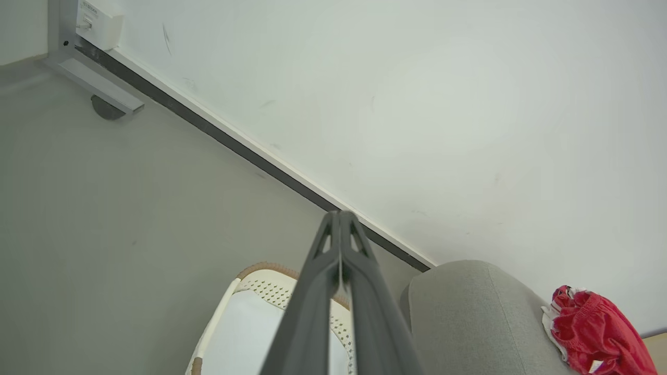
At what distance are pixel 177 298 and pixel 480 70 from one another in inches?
30.39

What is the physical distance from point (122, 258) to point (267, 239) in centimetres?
29.6

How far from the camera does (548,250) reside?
2.854 feet

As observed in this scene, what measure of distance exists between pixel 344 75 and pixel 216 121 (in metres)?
0.367

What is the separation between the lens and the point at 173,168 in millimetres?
597

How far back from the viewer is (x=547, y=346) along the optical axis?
48.8 cm

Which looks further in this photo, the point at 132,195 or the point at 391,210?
the point at 391,210

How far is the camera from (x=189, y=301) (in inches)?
18.24

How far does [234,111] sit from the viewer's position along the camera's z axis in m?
0.673

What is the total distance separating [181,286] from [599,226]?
1.183m

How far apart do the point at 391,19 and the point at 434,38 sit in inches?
3.90

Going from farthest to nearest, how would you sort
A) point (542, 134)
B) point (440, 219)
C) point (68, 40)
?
point (440, 219)
point (542, 134)
point (68, 40)

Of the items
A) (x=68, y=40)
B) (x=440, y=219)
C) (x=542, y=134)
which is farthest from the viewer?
(x=440, y=219)

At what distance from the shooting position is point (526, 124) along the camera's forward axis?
608 mm

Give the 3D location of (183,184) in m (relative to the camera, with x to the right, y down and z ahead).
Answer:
(-0.353, -0.035, 0.589)

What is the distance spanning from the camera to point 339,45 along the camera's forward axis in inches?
21.61

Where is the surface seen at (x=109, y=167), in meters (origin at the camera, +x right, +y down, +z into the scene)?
(-0.462, -0.066, 0.503)

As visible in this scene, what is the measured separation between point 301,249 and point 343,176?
24.9 cm

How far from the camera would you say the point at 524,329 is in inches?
19.50

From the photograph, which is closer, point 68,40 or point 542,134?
point 68,40

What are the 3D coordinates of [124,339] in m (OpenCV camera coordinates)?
(-0.325, 0.217, 0.376)

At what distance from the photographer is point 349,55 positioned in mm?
560

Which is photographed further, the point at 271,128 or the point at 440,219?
the point at 440,219
